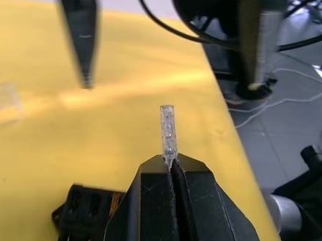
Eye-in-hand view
Operator: Are the camera and the small pale fuse seen at column 167, row 130 separated by more than 70 mm?
A: No
B: Yes
Robot: B: Yes
Operator: how far away is point column 39, row 224 from the camera in this shot
A: 192 mm
B: 345 mm
C: 622 mm
Robot: A: 192 mm
Operator: checking depth order, point column 266, row 220 or point column 113, row 188 nearer the camera?
A: point column 266, row 220
B: point column 113, row 188
Robot: B: point column 113, row 188
Operator: Along the viewing direction, how far away is point column 164, row 227?
A: 60 mm
B: 93 mm
Robot: A: 60 mm
Operator: Tell me how far it is between point column 113, row 188 and the small pale fuse seen at column 167, row 130.
A: 143 mm
B: 282 mm
Robot: A: 143 mm
Operator: In the actual world, point column 183, row 164 is how far from point column 168, row 130?
A: 23 mm
B: 37 mm
Robot: A: 23 mm
Operator: For this photo, is point column 211, row 114 or point column 183, row 164 closer to the camera?
A: point column 211, row 114
B: point column 183, row 164
Robot: B: point column 183, row 164
